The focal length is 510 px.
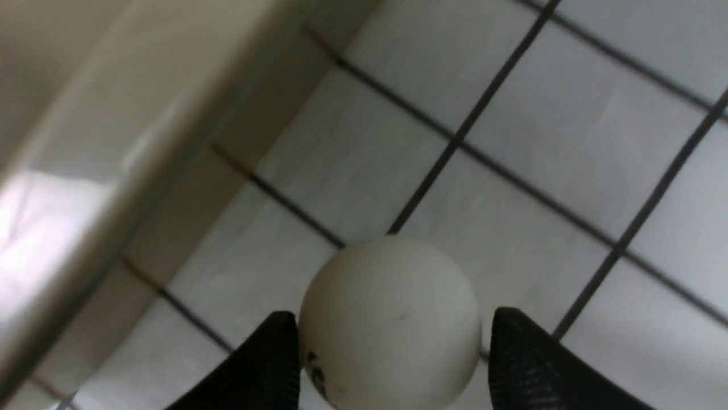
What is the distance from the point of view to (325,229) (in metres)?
0.140

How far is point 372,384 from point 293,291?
0.157 feet

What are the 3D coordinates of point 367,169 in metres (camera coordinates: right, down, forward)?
(-0.002, -0.012, 0.141)

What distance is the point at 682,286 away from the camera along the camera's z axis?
12.5cm

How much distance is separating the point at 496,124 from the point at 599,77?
28 mm

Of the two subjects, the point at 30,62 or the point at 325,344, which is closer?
the point at 325,344

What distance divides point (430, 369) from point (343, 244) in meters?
0.049

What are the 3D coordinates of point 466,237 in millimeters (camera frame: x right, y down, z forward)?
(24, 6, 135)

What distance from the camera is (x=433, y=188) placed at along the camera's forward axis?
13.7 centimetres

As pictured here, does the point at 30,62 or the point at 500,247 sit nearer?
the point at 500,247

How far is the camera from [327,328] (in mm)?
103

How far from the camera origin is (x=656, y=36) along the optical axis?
13.3 cm

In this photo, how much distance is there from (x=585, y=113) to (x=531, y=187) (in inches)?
0.93

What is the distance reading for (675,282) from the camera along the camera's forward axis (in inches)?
4.95

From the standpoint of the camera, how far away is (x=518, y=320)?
10.8 cm

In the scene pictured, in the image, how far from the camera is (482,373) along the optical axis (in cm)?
13.1

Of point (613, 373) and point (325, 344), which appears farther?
point (613, 373)

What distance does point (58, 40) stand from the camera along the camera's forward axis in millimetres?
153

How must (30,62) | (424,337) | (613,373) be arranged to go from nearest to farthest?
(424,337) → (613,373) → (30,62)

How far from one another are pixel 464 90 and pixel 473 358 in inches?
2.81

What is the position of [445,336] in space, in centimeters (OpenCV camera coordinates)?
(1.4, 2.4, 10.1)

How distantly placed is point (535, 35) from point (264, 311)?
0.339 ft

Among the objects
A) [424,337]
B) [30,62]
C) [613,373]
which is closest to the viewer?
[424,337]
